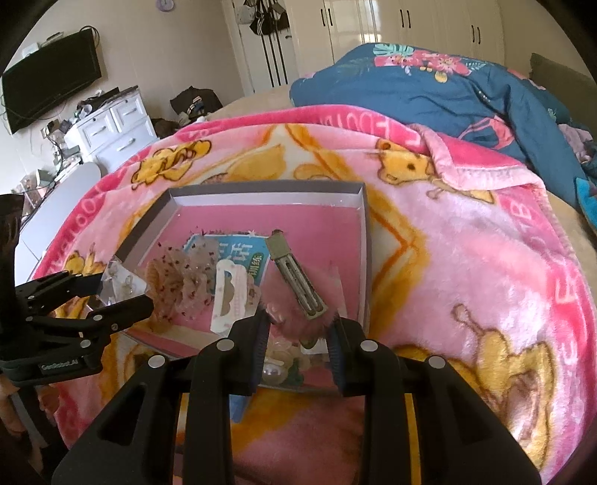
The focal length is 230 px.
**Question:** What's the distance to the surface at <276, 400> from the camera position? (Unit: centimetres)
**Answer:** That's 14.5 centimetres.

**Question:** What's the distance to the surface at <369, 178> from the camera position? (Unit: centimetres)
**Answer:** It's roughly 31.7 centimetres from the lens.

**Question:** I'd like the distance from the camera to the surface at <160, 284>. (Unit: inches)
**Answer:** Roughly 8.2 inches.

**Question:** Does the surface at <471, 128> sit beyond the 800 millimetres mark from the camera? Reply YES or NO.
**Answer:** NO

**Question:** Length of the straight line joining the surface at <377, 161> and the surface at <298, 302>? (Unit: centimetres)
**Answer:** Looks like 30.1 centimetres.

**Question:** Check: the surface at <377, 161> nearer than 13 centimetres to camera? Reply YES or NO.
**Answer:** NO

